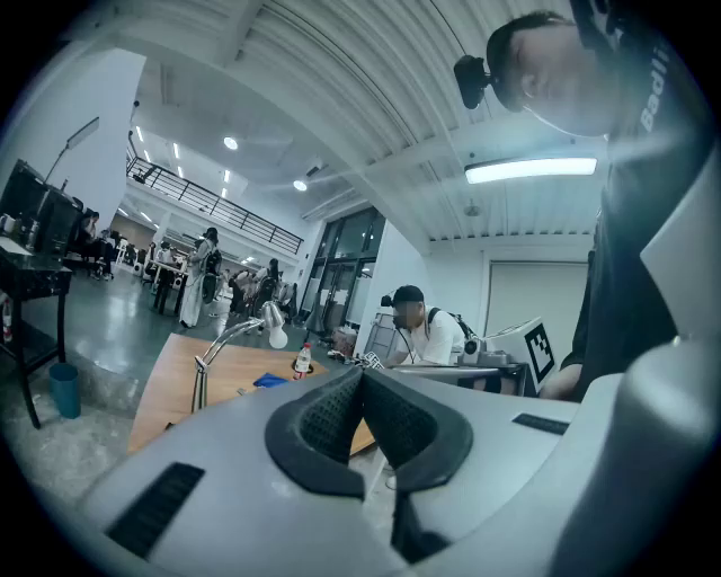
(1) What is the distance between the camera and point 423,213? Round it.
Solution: 2.36 m.
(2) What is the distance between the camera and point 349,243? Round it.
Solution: 4.94 m.
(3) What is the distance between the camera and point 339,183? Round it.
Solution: 4.29 m.
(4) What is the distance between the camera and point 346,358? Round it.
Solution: 3.03 m.
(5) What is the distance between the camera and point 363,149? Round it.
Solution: 1.57 m.
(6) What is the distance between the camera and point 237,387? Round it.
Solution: 0.55 m.
